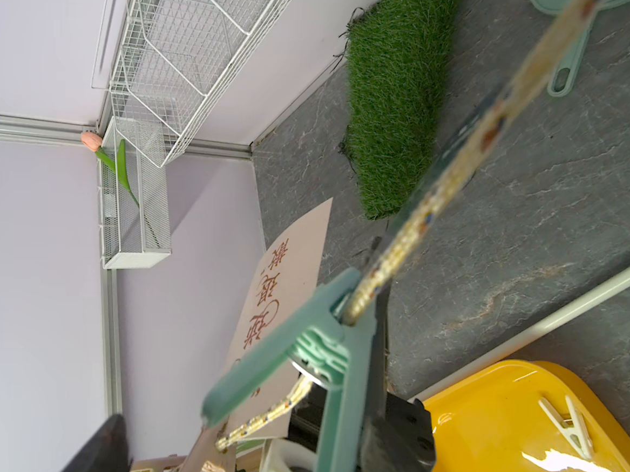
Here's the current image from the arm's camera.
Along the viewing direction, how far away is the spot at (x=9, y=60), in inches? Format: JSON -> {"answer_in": 20.0}
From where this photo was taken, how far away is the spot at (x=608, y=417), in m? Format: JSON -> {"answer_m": 0.415}
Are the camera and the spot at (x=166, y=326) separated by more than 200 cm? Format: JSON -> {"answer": false}
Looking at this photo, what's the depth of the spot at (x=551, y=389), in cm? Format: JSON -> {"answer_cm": 46.9}
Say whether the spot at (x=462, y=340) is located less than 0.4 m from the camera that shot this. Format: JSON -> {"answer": false}
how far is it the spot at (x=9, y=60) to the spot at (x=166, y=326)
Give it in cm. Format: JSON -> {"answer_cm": 55.6}
